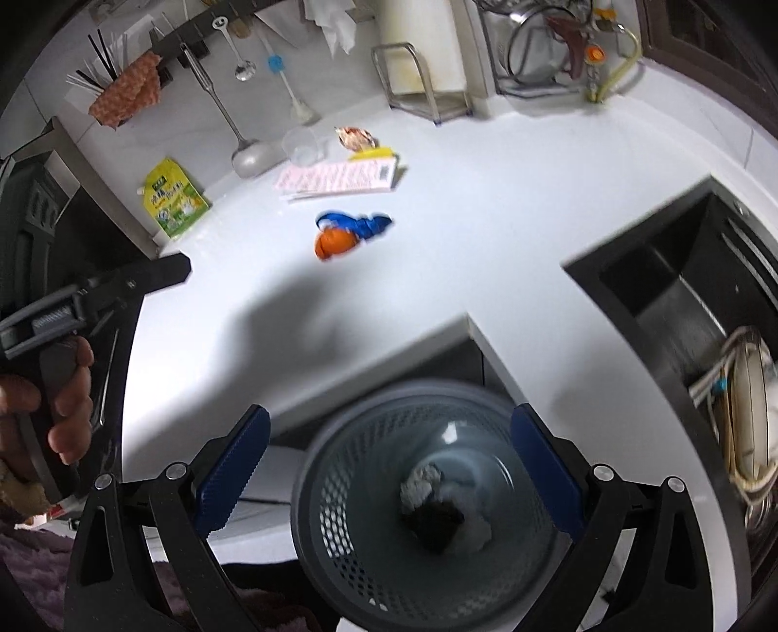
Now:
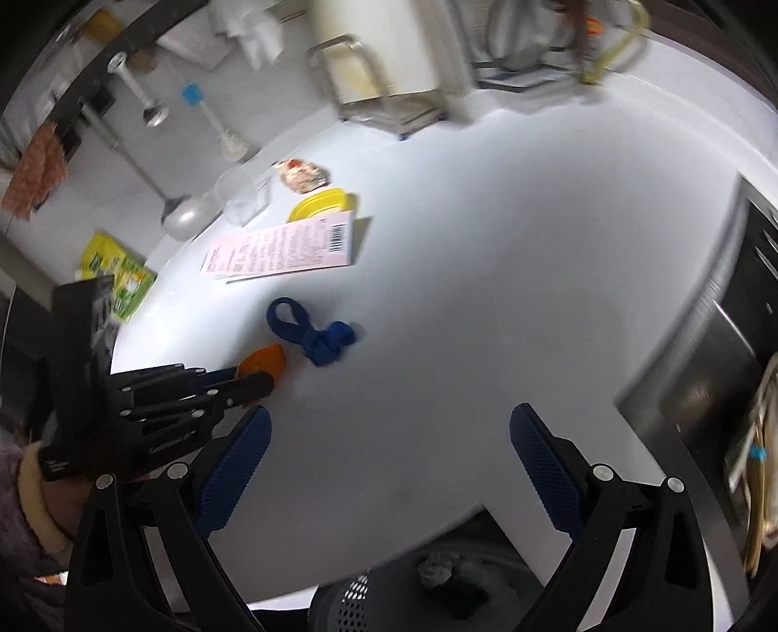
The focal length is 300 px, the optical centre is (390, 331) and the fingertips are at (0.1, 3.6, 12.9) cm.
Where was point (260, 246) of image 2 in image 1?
[324, 174]
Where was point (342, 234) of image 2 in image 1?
[388, 171]
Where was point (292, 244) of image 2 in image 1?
[350, 174]
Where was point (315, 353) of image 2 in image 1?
[360, 230]
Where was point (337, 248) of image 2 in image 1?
[383, 179]
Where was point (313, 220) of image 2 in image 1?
[367, 162]
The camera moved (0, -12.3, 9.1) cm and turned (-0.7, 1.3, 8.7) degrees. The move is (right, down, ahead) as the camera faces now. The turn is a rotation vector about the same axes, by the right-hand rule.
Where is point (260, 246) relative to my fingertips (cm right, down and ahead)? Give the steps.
Same point in image 1: (324, 174)
Lens distortion: too large to triangulate
Estimated depth ≈ 28.6 cm
Right of the camera ≈ -13.7 cm
Down from the camera ≈ -8.9 cm
Offset = (right, down, depth) - fingertips = (-13.7, -8.9, 28.6) - (0.1, 3.6, 12.9) = (-13.8, -12.5, 15.7) cm
Between the fingers? no
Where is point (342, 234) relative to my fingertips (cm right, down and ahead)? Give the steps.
Same point in image 1: (388, 171)
Lens distortion: too large to triangulate
Estimated depth ≈ 25.6 cm
Right of the camera ≈ -4.3 cm
Down from the camera ≈ -8.7 cm
Offset = (right, down, depth) - fingertips = (-4.3, -8.7, 25.6) - (0.1, 3.6, 12.9) = (-4.4, -12.3, 12.7) cm
Between the fingers? no
